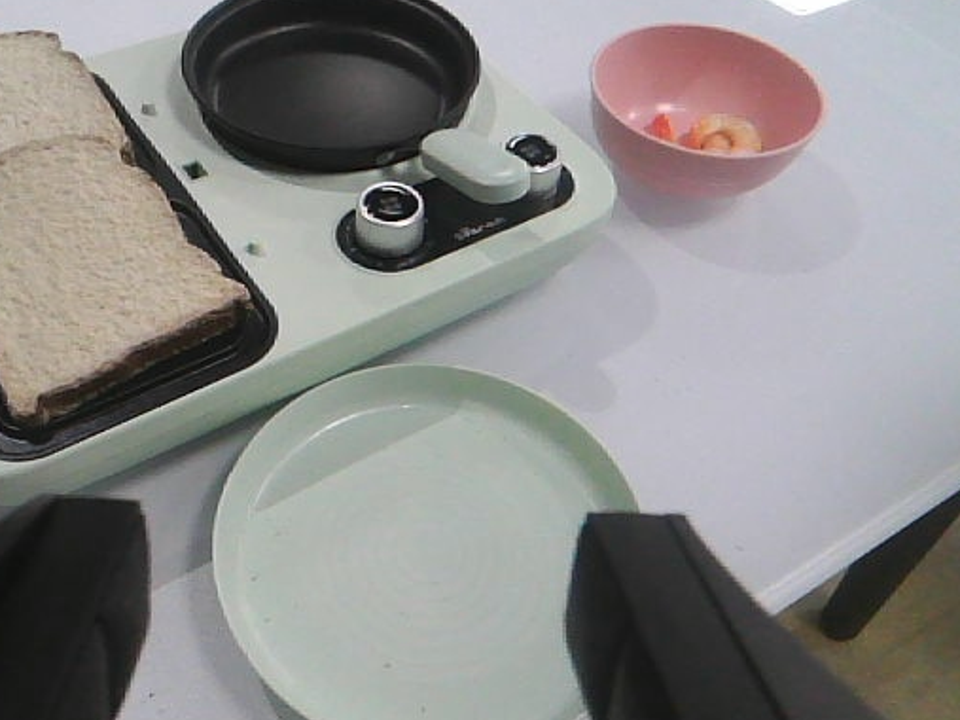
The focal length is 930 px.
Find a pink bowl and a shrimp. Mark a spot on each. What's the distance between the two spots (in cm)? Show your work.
Pink bowl: pixel (684, 72), depth: about 59.5 cm
Shrimp: pixel (722, 133), depth: about 57.5 cm
Gap in the image plane: about 4.7 cm
Depth gap = 59.5 - 57.5 = 2.0 cm
Straight-line distance = sqrt(gap in the image plane^2 + depth gap^2) = sqrt(4.7^2 + 2.0^2) = 5.1 cm
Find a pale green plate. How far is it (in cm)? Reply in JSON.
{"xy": [398, 518], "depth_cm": 41.4}
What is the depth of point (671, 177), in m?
0.525
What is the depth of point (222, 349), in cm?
40.4
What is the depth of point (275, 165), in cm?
48.6
